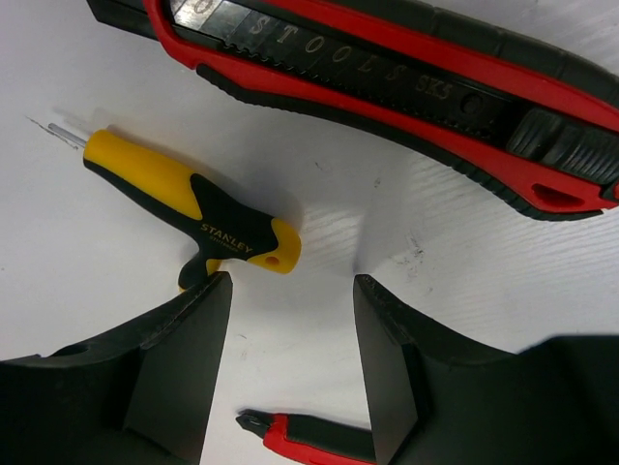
To push the thin metal rod at [54, 128] toward the small yellow-and-black T-handled key at [228, 230], which side of the thin metal rod at [54, 128] does my hand go on, left or right, from the camera's view? left
From the viewpoint of someone looking back toward the camera, is the thin metal rod at [54, 128] right of the red utility knife at [515, 111]? yes
Starting at the small yellow-and-black T-handled key at [228, 230] in the picture, which direction, right or left, leads horizontally to the red utility knife at [515, 111]? right
Which of the red utility knife at [515, 111] or the small yellow-and-black T-handled key at [228, 230] sits with a smaller gap to the image's upper border? the red utility knife
